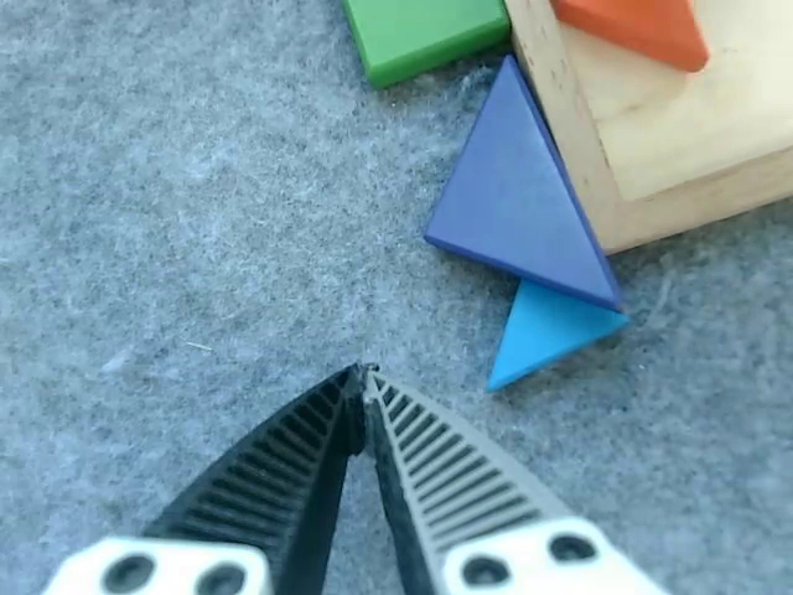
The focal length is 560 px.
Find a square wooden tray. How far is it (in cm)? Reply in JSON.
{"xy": [670, 151], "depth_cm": 12.4}
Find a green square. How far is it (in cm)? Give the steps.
Position in the image: (405, 37)
Endpoints: (357, 43), (498, 43)
Size in the image = 498 − 357 = 141 px
Real size ≈ 3.4 cm
Depth = focal length × real size ÷ size in the image = 560 × 3.4 ÷ 141 = 13.5 cm
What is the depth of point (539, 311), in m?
0.122
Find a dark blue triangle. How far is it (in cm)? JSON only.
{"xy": [508, 213], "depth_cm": 12.0}
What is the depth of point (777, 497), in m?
0.120
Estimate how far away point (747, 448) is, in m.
0.122
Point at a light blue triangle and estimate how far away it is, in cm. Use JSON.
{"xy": [549, 325], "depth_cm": 12.1}
